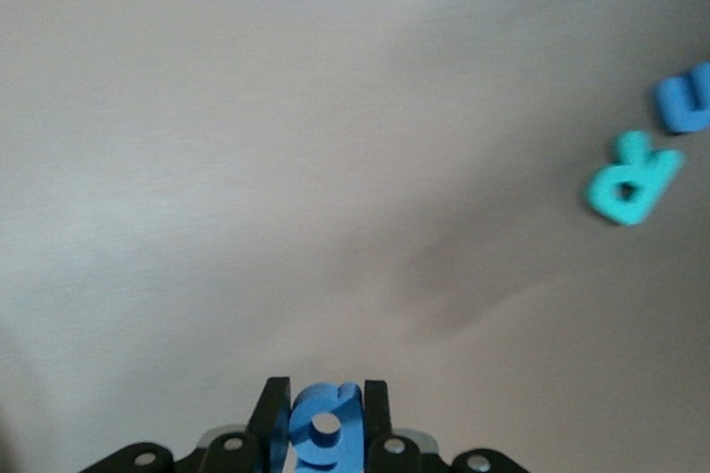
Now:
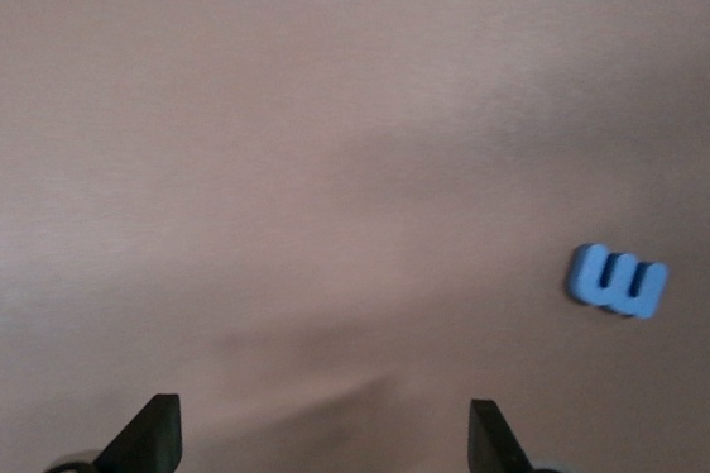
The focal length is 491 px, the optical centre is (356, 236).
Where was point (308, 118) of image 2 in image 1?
out of view
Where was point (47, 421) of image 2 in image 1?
[216, 304]
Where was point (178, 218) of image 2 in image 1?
[283, 101]
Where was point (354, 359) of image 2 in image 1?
[470, 201]
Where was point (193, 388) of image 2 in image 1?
[331, 254]
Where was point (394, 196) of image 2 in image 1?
[481, 32]
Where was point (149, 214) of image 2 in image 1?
[257, 104]
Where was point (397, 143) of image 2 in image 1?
out of view
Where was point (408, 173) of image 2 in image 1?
[491, 5]
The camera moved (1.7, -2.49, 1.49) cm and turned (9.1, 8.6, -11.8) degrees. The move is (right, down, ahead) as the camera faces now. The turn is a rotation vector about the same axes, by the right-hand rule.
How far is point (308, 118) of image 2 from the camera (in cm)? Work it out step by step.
In image 1: out of view, so can't triangulate
Estimated depth: about 19.2 cm
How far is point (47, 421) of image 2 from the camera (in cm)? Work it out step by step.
In image 1: (216, 304)
Lens distortion: small
With the camera's turn undone = (216, 304) rotated by (-9.1, -8.6, 11.8) degrees = (106, 351)
Parallax in y = 351 - 421 = -70 px
Pixels from centre = 351 - 236 = 115 px
Depth = (focal length * move down - pixels from centre * move ahead) / parallax = (491 * (-2.49) - 115 * 1.49) / (-70) = (-1222.59 - 171.35) / (-70) = -1393.94 / (-70) = 19.9 cm
